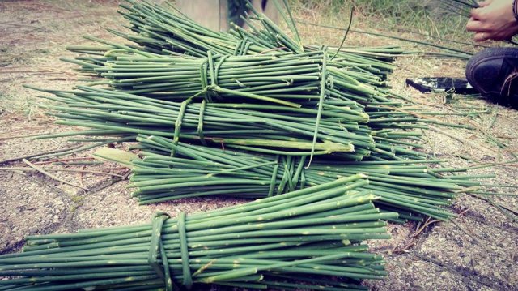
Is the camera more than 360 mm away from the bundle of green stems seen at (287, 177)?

Yes

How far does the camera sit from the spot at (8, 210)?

Approximately 710 mm

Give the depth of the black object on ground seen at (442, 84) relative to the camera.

Approximately 1165 mm

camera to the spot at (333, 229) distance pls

Approximately 558 mm

